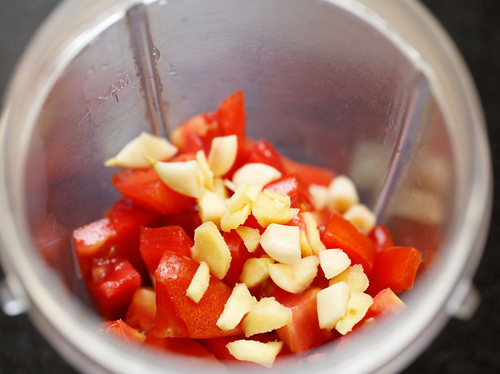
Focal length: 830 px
Tell me how long the chopped garlic clove at 141,149 is, end to end.
About 2.3 cm.
Width across the red tomato piece at 183,306, please.
About 2.6 cm.
How wide is the chopped garlic clove at 141,149, for grasping purposes?
About 1.0 cm.
Distance between the chopped garlic clove at 141,149 and the red tomato piece at 183,306 please
About 5.8 cm.
